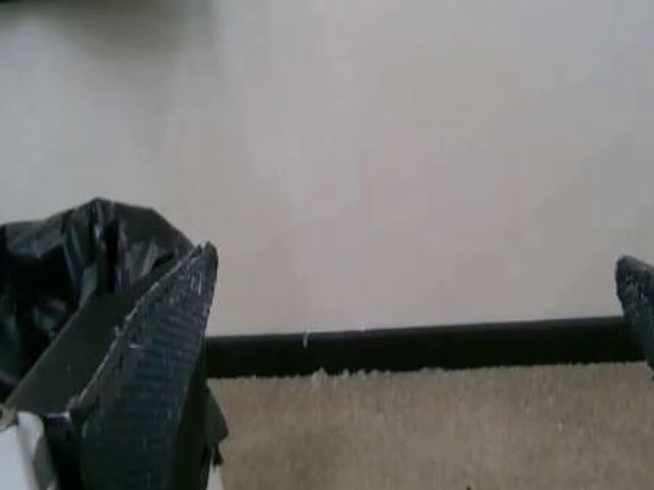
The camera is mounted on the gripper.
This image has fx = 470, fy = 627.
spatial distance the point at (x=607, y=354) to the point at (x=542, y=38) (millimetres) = 323
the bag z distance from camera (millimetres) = 401
